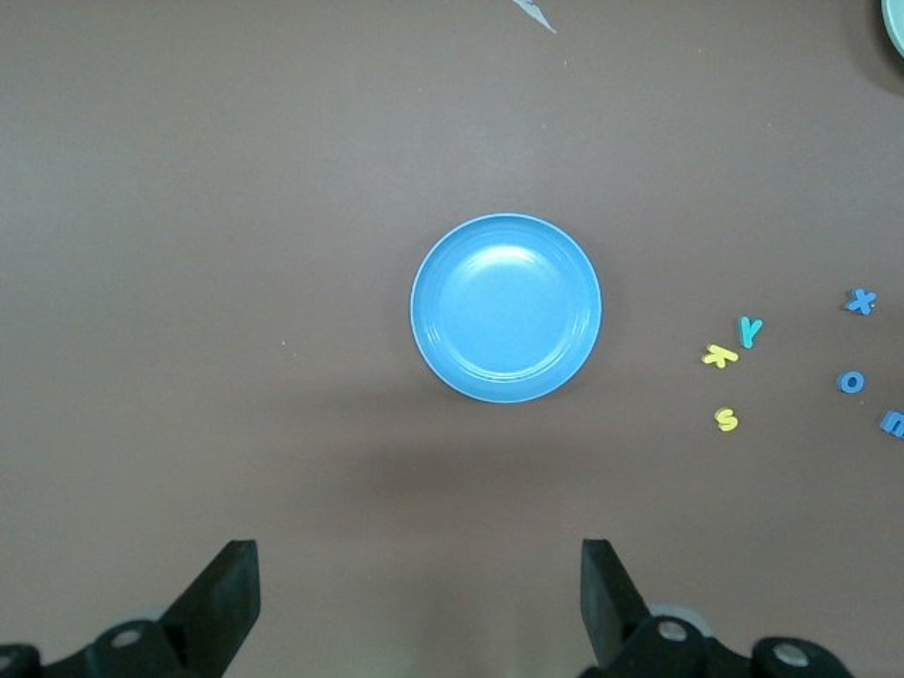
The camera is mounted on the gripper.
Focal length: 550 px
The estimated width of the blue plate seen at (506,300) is 0.196 m.
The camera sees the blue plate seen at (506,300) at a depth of 0.584 m.
